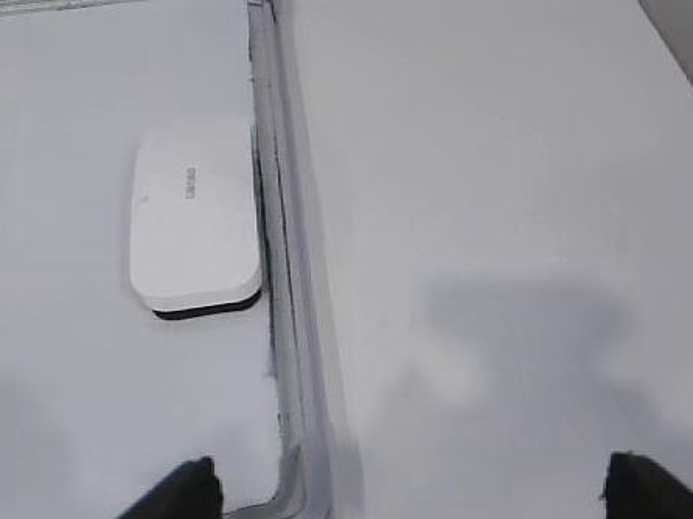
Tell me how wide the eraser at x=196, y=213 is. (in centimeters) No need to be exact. 6
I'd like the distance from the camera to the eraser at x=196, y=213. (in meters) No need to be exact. 0.38
